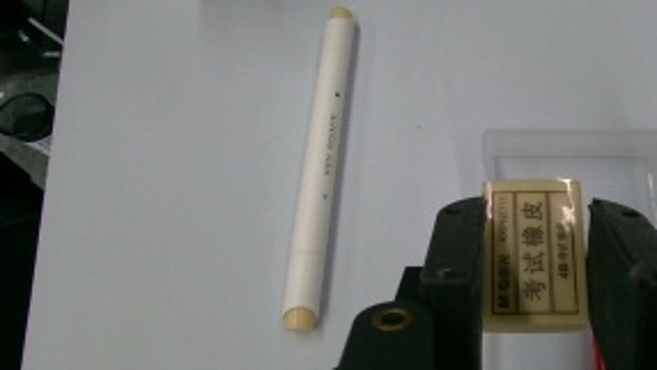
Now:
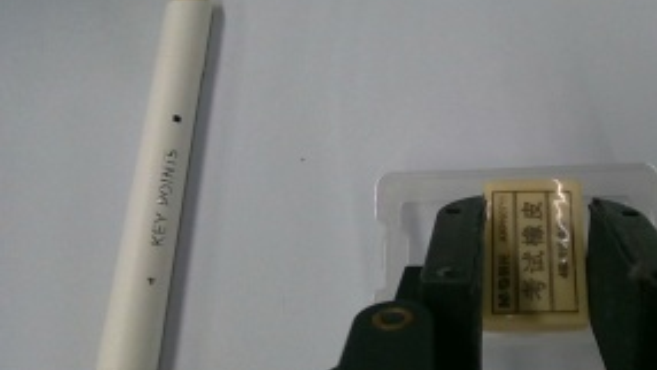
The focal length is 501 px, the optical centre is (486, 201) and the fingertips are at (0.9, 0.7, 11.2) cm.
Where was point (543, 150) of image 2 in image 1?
[582, 117]
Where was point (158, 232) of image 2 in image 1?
[328, 166]
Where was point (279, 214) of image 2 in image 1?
[404, 162]
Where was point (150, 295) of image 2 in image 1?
[324, 206]
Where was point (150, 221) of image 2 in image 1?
[323, 159]
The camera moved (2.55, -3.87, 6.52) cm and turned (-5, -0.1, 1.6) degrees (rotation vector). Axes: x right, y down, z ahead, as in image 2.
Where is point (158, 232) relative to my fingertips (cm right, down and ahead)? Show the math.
Match in image 1: (328, 166)
Lens distortion: small
Corrected for the turn = (328, 166) rotated by (5, 0.1, -1.6) degrees = (326, 126)
Shift in x = 326 - 158 = 168 px
Pixels from centre = 326 - 486 = -160 px
Depth = (focal length * move right - pixels from centre * move ahead) / shift = (501 * 2.55 - (-160) * 6.52) / 168 = (1277.55 - (-1043.2)) / 168 = 2320.75 / 168 = 13.8 cm
Right of the camera = (x - centre x) * depth / focal length = (158 - 486) * 13.8 / 501 = -9.0 cm
Down from the camera = (y - centre y) * depth / focal length = (232 - 201) * 13.8 / 501 = 0.9 cm
Offset = (right, down, depth) - fingertips = (-9.0, 0.9, 13.8) - (0.9, 0.7, 11.2) = (-9.9, 0.2, 2.6) cm
Between the fingers? no
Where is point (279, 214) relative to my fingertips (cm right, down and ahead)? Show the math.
Match in image 1: (404, 162)
Lens distortion: small
Corrected for the turn = (404, 162) rotated by (5, 0.1, -1.6) degrees = (402, 120)
Shift in x = 402 - 279 = 123 px
Pixels from centre = 402 - 486 = -84 px
Depth = (focal length * move right - pixels from centre * move ahead) / shift = (501 * 2.55 - (-84) * 6.52) / 123 = (1277.55 - (-547.68)) / 123 = 1825.23 / 123 = 14.8 cm
Right of the camera = (x - centre x) * depth / focal length = (279 - 486) * 14.8 / 501 = -6.1 cm
Down from the camera = (y - centre y) * depth / focal length = (214 - 201) * 14.8 / 501 = 0.4 cm
Offset = (right, down, depth) - fingertips = (-6.1, 0.4, 14.8) - (0.9, 0.7, 11.2) = (-7.0, -0.3, 3.6) cm
Between the fingers? no
